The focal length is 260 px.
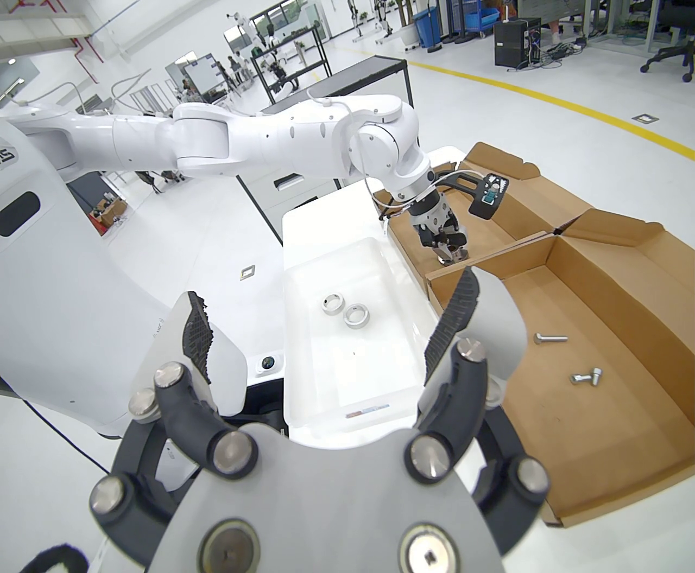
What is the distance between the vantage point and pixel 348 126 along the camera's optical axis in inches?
14.08

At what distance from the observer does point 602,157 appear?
1485 mm

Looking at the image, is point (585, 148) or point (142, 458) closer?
point (142, 458)

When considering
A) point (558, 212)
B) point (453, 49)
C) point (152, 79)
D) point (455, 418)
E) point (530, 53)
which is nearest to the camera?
point (455, 418)

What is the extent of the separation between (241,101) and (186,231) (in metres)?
2.973

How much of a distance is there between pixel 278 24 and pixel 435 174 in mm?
6550

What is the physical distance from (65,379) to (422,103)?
3751mm

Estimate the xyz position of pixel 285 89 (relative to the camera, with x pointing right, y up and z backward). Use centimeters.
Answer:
(-71.1, 265.9, -363.9)

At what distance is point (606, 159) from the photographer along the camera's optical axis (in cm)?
146.0

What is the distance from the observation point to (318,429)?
15.58 inches

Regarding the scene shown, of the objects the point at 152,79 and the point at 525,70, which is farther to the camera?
the point at 152,79

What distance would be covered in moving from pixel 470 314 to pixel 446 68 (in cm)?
477.6

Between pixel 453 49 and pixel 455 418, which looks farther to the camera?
pixel 453 49

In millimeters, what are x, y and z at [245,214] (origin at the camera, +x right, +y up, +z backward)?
(-977, 658, -2794)

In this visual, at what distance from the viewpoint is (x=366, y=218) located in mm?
708

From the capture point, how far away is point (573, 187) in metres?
1.428

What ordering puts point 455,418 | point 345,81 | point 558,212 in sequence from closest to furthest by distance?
point 455,418 < point 558,212 < point 345,81

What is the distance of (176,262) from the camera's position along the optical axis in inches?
105.04

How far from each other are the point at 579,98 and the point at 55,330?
331.9 cm

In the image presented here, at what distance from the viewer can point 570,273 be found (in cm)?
38.2

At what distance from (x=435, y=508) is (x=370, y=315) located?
0.453 m

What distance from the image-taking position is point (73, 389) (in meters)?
0.315

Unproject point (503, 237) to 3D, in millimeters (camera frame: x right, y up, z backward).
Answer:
(332, 76, -504)
